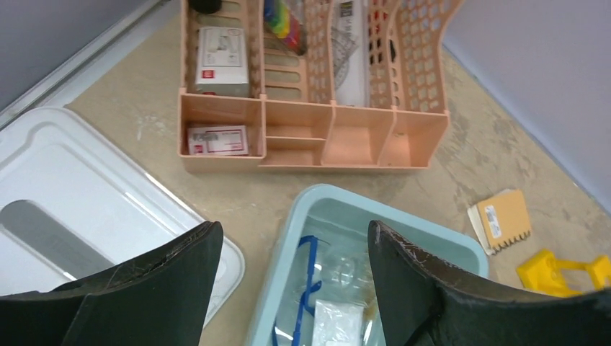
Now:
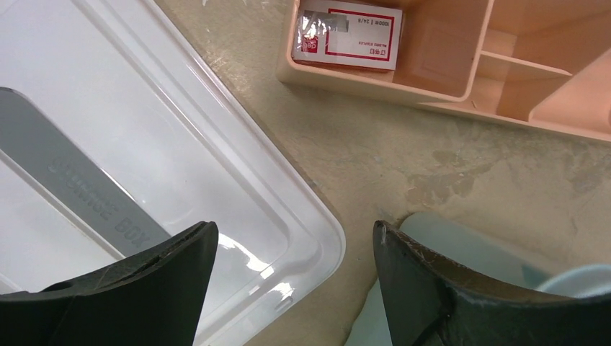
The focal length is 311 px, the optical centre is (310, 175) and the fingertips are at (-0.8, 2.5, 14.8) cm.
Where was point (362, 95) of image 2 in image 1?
[235, 170]
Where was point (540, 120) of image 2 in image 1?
[329, 164]
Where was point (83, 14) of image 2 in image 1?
[72, 155]
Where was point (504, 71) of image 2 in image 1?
[306, 145]
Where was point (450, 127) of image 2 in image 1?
[293, 179]
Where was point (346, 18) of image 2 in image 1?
[215, 134]
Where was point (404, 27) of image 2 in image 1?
[249, 133]
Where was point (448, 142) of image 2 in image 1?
[294, 187]
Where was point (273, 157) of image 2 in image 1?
[191, 215]
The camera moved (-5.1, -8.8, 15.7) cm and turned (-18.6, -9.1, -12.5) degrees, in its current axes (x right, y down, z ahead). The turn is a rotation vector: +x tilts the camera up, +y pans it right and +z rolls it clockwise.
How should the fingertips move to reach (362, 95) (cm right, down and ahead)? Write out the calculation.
In image 1: (235, 170)
Lens distortion: small
With the camera's turn undone = (235, 170) rotated by (18.6, 9.1, 12.5) degrees = (297, 55)
Parallax in x = 297 - 362 = -65 px
Pixels from centre = 297 - 310 = -13 px
Depth = (focal length · move right - pixels from centre · move ahead) / parallax = (311 · (-5.1) - (-13) · 15.7) / (-65) = (-1586.1 - (-204.1)) / (-65) = -1382 / (-65) = 21.3 cm
Right of the camera = (x - centre x) · depth / focal length = (362 - 310) · 21.3 / 311 = 3.6 cm
Down from the camera = (y - centre y) · depth / focal length = (95 - 175) · 21.3 / 311 = -5.5 cm
Offset = (right, down, depth) - fingertips = (3.6, -5.5, 21.3) - (-0.8, 2.5, 14.8) = (4.4, -8.0, 6.5) cm
Would the fingertips close on that exact spot? no
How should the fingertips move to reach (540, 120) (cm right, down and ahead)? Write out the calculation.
In image 1: (329, 164)
Lens distortion: small
With the camera's turn undone = (329, 164) rotated by (18.6, 9.1, 12.5) degrees = (396, 68)
Parallax in x = 396 - 540 = -144 px
Pixels from centre = 396 - 310 = 86 px
Depth = (focal length · move right - pixels from centre · move ahead) / parallax = (311 · (-5.1) - 86 · 15.7) / (-144) = (-1586.1 - 1350.2) / (-144) = -2936.3 / (-144) = 20.4 cm
Right of the camera ≈ 15.3 cm
Down from the camera ≈ -3.7 cm
Offset = (right, down, depth) - fingertips = (15.3, -3.7, 20.4) - (-0.8, 2.5, 14.8) = (16.1, -6.2, 5.6) cm
Would the fingertips close on that exact spot? no
